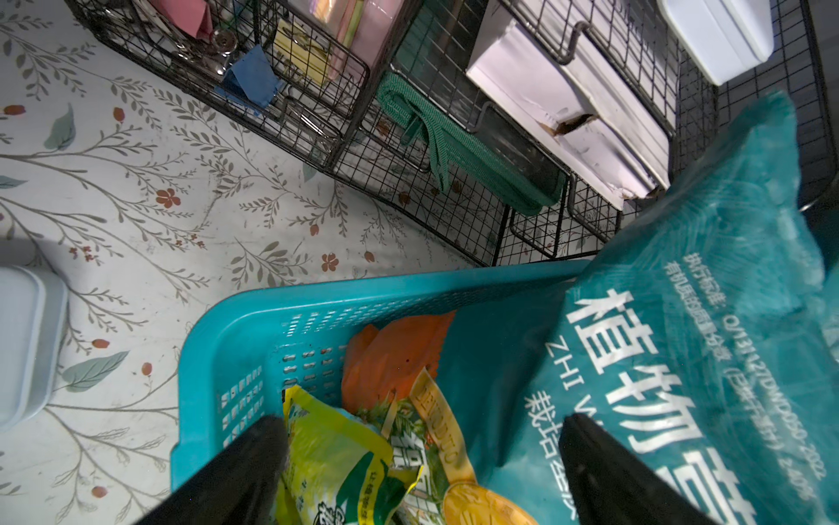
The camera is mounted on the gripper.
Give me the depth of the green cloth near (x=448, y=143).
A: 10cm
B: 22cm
B

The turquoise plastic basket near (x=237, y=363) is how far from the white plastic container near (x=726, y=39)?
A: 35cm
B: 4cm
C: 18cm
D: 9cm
A

